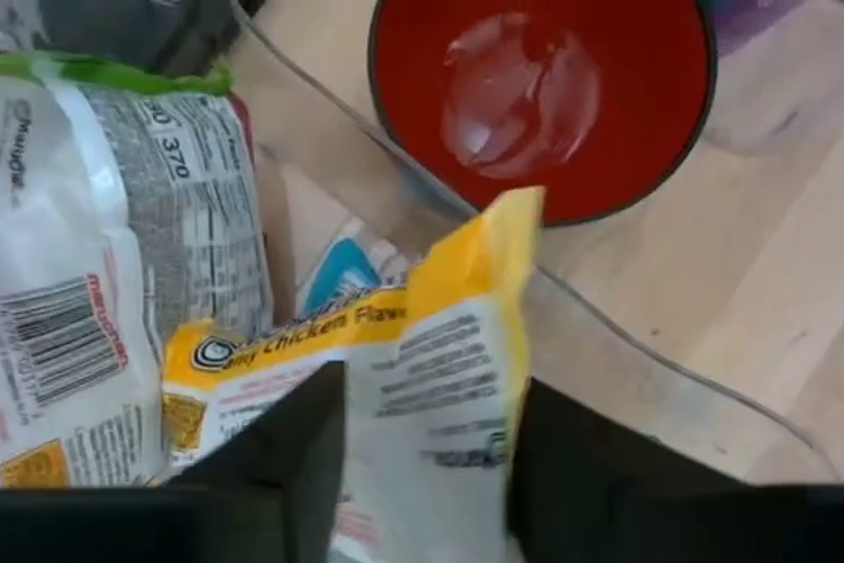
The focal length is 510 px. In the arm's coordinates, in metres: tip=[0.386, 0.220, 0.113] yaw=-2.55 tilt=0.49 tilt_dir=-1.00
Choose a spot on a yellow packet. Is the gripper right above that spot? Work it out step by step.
Yellow packet: pixel (394, 398)
Going straight down, the gripper lands at: (407, 375)
Gap right in the image ≈ -0.004 m
Gap up in the image ≈ -0.004 m
Image right, in the arm's axes = (cos(yaw), sin(yaw)) = (cos(-2.55), sin(-2.55)) = (-0.830, -0.558)
Image up, in the arm's axes = (-sin(yaw), cos(yaw)) = (0.558, -0.830)
Move = gap right × image right + gap up × image up = -0.004 × (-0.830, -0.558) + (-0.004) × (0.558, -0.830) = (0.001, 0.006) m
New position = tip + move = (0.386, 0.220) + (0.001, 0.006) = (0.387, 0.226) m
Distance to move = √(0.001² + 0.006²) = 0.006 m
Lined up (within 0.02 m)? 0.006 < 0.02, so yes
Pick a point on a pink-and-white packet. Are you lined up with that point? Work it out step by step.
Pink-and-white packet: pixel (28, 282)
Going straight down, the gripper lands at: (407, 375)
Gap right in the image ≈ -0.091 m
Gap up in the image ≈ 0.021 m
Image right, in the arm's axes = (cos(yaw), sin(yaw)) = (cos(-2.55), sin(-2.55)) = (-0.830, -0.558)
Image up, in the arm's axes = (-sin(yaw), cos(yaw)) = (0.558, -0.830)
Move = gap right × image right + gap up × image up = -0.091 × (-0.830, -0.558) + 0.021 × (0.558, -0.830) = (0.087, 0.033) m
New position = tip + move = (0.386, 0.220) + (0.087, 0.033) = (0.473, 0.253) m
Distance to move = √(0.087² + 0.033²) = 0.093 m
Lined up (within 0.02 m)? 0.093 ≥ 0.02, so no
